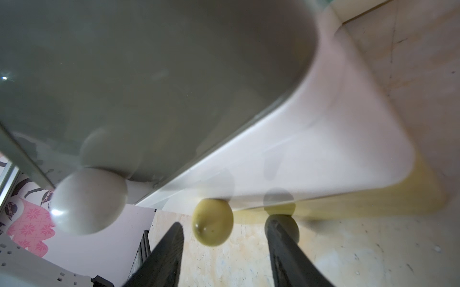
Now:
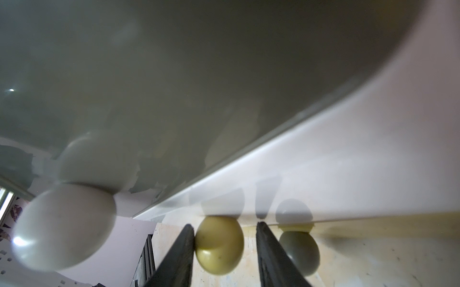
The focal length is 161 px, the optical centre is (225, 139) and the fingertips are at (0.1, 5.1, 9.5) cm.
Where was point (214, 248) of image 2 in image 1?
[208, 224]
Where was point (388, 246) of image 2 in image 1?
[358, 222]
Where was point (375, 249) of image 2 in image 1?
[348, 225]
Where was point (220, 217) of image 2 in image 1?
[214, 200]
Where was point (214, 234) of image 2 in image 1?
[208, 213]
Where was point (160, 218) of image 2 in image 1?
[161, 203]
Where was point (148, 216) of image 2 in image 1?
[150, 201]
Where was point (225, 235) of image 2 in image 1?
[217, 214]
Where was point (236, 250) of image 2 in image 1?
[226, 225]
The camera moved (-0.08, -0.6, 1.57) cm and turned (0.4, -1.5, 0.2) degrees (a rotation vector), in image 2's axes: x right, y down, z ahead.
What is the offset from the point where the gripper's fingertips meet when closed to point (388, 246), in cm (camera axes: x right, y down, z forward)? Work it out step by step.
Match in image 1: (358, 222)
Lens distortion: small
Corrected for the turn = (358, 222) rotated by (-0.4, 1.5, -0.2) degrees = (366, 225)
Parallax in x = 366 - 388 = -22 px
Pixels from centre = 366 - 225 = 141 px
Depth = (focal length * move right - pixels from centre * move ahead) / parallax = (161 * (-0.08) - 141 * 1.57) / (-22) = (-12.88 - 221.37) / (-22) = -234.25 / (-22) = 10.6 cm
Right of the camera ≈ 10.7 cm
Down from the camera ≈ 6.6 cm
Offset = (right, down, depth) - fingertips = (10.7, 6.6, 10.6) - (0.1, 5.1, 9.5) = (10.6, 1.5, 1.1) cm
Would closing now pinch that exact spot? no
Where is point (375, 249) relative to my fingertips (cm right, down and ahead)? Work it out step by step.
Match in image 1: (348, 225)
Lens distortion: small
Corrected for the turn = (348, 225) rotated by (-0.4, 1.5, -0.2) degrees = (356, 228)
Parallax in y = 228 - 249 = -21 px
Pixels from centre = 228 - 139 = 89 px
Depth = (focal length * move down - pixels from centre * move ahead) / parallax = (161 * (-0.6) - 89 * 1.57) / (-21) = (-96.6 - 139.73) / (-21) = -236.33 / (-21) = 11.3 cm
Right of the camera ≈ 10.5 cm
Down from the camera ≈ 7.2 cm
Offset = (right, down, depth) - fingertips = (10.5, 7.2, 11.3) - (0.1, 5.1, 9.5) = (10.4, 2.1, 1.8) cm
Would closing now pinch that exact spot? no
